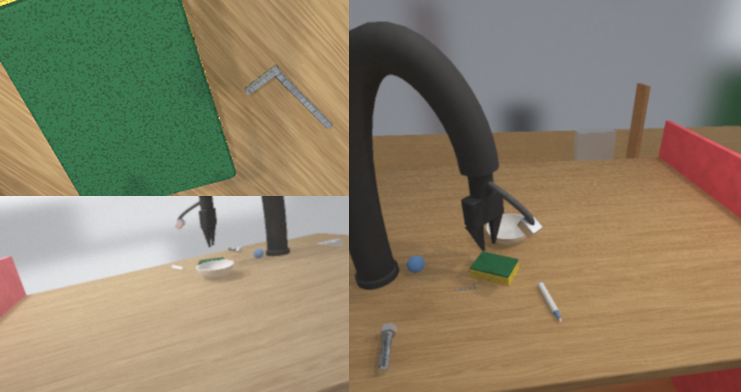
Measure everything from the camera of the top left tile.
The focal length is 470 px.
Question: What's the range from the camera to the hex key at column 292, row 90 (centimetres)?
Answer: 20.6 centimetres

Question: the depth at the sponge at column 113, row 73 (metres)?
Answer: 0.161 metres

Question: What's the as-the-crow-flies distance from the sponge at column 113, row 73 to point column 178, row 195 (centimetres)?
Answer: 10.1 centimetres

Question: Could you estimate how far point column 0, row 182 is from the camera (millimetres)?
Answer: 225 millimetres

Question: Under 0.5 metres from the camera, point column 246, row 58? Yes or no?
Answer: yes

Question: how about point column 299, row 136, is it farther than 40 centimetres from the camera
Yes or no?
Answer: no

